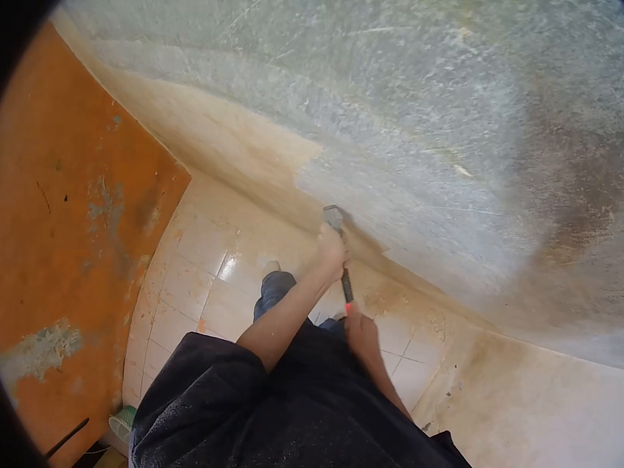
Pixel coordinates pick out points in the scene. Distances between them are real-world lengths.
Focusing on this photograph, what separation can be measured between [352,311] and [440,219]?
28.1cm

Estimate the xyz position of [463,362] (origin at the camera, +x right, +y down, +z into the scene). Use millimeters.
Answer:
(1004, 878, 1216)

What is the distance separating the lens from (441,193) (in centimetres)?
21.4

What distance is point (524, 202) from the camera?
0.134 m

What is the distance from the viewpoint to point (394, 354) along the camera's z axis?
1.353 metres

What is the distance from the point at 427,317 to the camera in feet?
4.514

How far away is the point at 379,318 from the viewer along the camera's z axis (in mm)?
1346

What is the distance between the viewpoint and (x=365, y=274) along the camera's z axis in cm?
140.7

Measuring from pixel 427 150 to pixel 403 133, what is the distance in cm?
2.4

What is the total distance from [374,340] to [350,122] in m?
0.427

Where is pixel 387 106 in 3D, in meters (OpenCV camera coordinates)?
(0.051, -0.091, 0.147)

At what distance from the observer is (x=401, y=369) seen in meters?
1.332

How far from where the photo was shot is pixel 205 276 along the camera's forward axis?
1321 mm

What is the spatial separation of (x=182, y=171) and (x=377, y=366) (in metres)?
1.348

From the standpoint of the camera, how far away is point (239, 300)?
1333 millimetres

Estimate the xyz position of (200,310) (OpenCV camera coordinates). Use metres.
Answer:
(-0.671, 0.439, 1.265)

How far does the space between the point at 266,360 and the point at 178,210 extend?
129.6 centimetres

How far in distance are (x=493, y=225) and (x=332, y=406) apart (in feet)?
0.898
